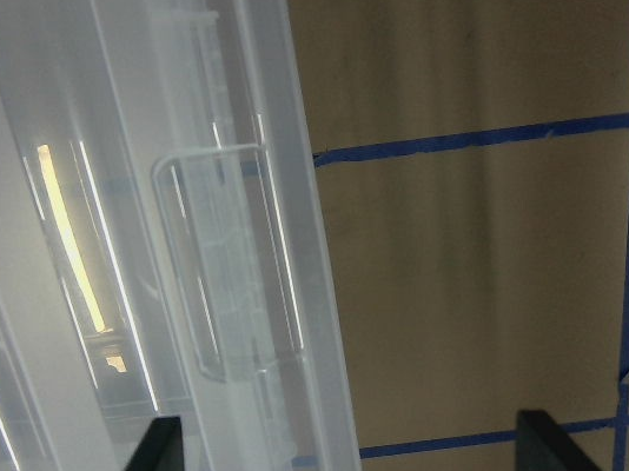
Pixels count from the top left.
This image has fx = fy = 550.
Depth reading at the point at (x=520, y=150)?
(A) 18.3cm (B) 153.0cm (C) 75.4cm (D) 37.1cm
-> (D) 37.1cm
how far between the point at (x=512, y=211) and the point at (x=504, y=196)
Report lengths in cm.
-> 1.3cm
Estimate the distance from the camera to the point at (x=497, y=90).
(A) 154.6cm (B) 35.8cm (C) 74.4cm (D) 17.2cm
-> (B) 35.8cm
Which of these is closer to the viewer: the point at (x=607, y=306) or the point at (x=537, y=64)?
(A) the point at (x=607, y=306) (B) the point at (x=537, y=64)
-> (B) the point at (x=537, y=64)
